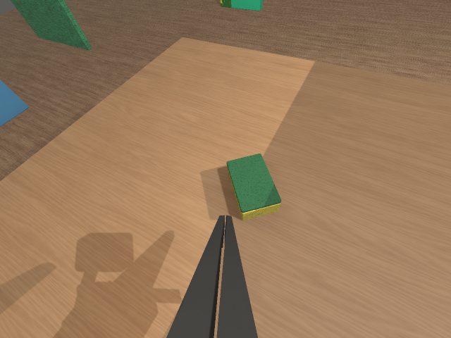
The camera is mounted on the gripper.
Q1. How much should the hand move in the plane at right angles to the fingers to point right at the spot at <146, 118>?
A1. 0.195 m to the left and 0.049 m up in the end effector's frame.

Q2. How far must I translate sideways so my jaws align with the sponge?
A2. Just about 0.034 m to the right.

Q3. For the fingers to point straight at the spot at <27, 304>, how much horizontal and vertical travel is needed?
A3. Jog 0.268 m to the left and 0.175 m down.

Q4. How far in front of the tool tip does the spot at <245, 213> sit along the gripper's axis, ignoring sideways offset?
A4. About 0.132 m.

